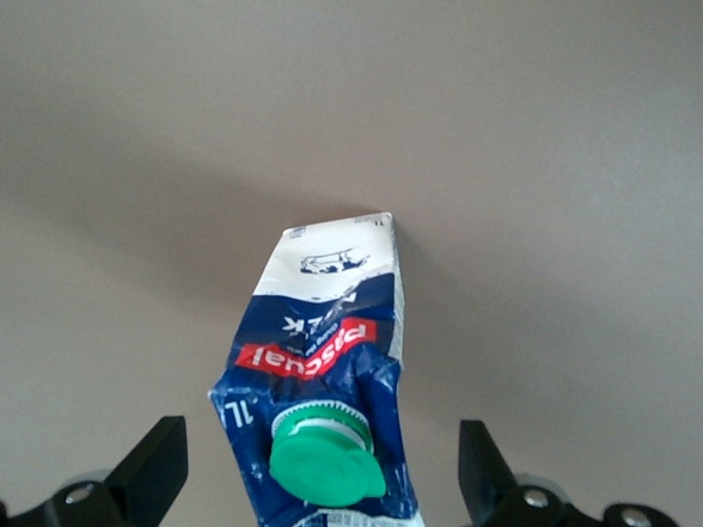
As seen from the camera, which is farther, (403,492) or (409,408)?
(409,408)

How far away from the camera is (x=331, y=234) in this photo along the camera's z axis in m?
0.274

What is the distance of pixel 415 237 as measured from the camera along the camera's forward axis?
314mm

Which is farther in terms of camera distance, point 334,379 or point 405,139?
point 405,139

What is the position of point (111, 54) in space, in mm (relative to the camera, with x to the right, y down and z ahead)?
(-147, -128, 282)

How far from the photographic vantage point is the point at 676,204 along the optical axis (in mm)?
300

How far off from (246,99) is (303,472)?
0.230 meters

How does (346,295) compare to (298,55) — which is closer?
(346,295)

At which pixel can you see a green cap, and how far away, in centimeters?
(325,458), 13.1 centimeters

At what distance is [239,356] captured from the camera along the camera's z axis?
15.5 cm

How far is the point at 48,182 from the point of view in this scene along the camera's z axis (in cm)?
31.1

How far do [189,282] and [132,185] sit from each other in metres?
0.076

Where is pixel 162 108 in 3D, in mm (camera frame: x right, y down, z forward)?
(-120, -98, 292)

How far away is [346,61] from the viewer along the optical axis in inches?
10.97

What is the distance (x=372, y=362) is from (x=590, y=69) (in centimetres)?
24.2

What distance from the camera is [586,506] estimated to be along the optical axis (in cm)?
38.7

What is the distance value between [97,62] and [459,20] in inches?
8.71

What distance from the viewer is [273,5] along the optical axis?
0.270 meters
